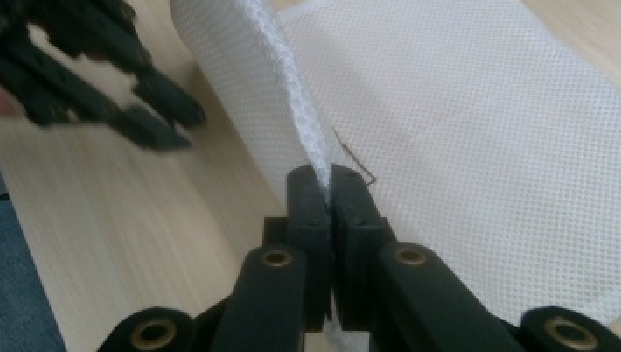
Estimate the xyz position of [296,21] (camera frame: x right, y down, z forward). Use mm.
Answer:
(-11, -119, 291)

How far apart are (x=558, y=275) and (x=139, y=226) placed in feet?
0.830

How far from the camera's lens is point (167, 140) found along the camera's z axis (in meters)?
0.200

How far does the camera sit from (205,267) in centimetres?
22.7

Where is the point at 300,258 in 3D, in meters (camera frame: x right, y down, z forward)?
(-0.002, 0.015, 0.071)

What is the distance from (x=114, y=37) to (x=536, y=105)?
0.886ft

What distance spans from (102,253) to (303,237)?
0.199 meters

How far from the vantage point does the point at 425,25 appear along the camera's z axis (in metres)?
0.292

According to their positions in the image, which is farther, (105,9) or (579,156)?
(579,156)

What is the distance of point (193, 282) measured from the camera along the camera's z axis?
22.3 centimetres

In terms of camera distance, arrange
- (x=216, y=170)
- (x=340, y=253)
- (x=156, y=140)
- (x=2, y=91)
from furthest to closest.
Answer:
(x=216, y=170)
(x=156, y=140)
(x=2, y=91)
(x=340, y=253)

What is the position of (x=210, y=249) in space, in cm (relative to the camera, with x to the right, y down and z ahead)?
(-6.1, 4.5, 23.0)

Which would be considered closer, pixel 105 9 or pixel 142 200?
pixel 105 9

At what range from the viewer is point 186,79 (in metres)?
0.271

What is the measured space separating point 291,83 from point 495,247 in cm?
18.2

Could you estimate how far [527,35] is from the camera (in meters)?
0.291

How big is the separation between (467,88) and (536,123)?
5.0 cm

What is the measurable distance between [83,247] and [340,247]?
0.686ft

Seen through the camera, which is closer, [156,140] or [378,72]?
[156,140]

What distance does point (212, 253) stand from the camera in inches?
9.05

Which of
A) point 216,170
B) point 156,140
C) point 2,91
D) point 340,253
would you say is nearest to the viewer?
point 340,253

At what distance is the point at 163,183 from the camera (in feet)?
0.797

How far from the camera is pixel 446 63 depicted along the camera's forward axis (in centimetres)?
28.0
